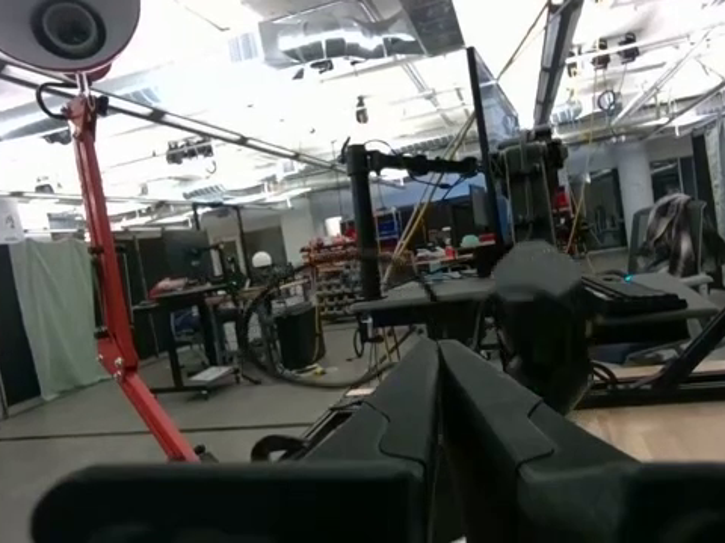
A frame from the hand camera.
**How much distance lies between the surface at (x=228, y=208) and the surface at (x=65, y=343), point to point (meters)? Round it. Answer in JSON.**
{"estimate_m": 2.0}

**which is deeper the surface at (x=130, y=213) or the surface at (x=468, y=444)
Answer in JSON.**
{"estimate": "surface at (x=130, y=213)"}

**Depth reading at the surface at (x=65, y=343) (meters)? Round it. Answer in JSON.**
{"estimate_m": 4.6}

